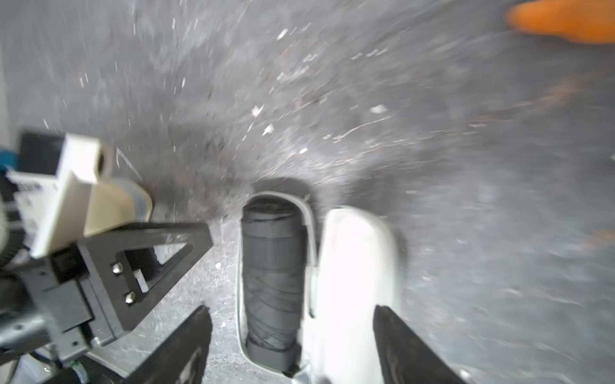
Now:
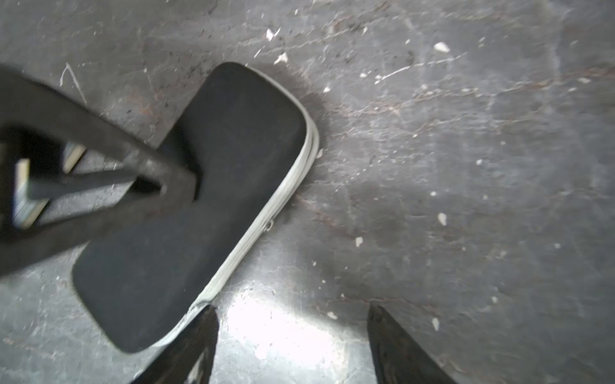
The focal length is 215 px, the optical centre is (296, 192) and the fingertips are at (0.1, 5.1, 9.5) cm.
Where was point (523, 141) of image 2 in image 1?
[437, 174]
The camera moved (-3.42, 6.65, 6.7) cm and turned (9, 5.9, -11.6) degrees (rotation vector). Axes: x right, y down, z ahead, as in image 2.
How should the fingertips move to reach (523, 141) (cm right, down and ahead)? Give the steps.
Match in image 1: (437, 174)
Lens distortion: small
Without the rotation = (437, 174) rotated by (-9, -5.9, 11.6) degrees = (406, 233)
Parallax in x = 406 - 523 = -117 px
Pixels from centre = 406 - 296 = 110 px
Depth = (focal length · move right - pixels from centre · move ahead) / parallax = (215 · (-3.42) - 110 · 6.7) / (-117) = (-735.3 - 737) / (-117) = -1472.3 / (-117) = 12.6 cm
Right of the camera ≈ 13.3 cm
Down from the camera ≈ -2.8 cm
Offset = (right, down, depth) - fingertips = (13.3, -2.8, 12.6) - (0.1, 5.1, 9.5) = (13.2, -7.9, 3.1) cm
Would the fingertips close on that exact spot? no
